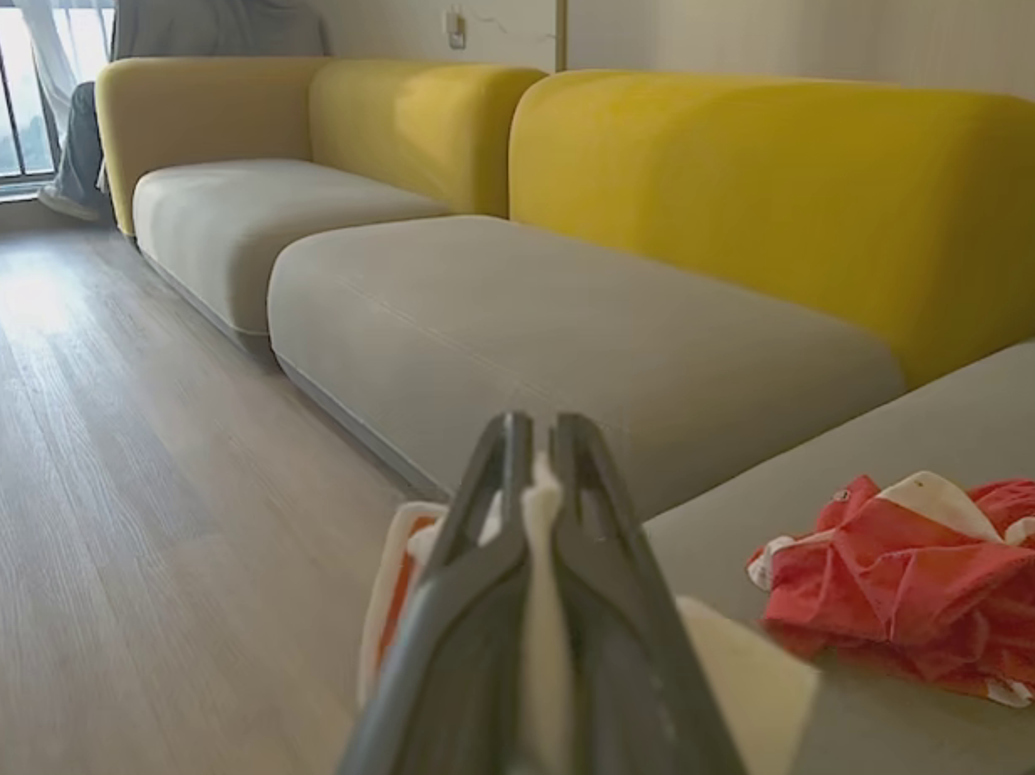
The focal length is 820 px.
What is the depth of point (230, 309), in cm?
175.6
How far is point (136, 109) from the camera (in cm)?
250.3
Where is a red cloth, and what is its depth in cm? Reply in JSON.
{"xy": [930, 601], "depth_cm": 46.1}
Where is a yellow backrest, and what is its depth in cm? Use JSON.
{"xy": [863, 198], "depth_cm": 119.2}
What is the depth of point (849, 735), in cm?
47.0
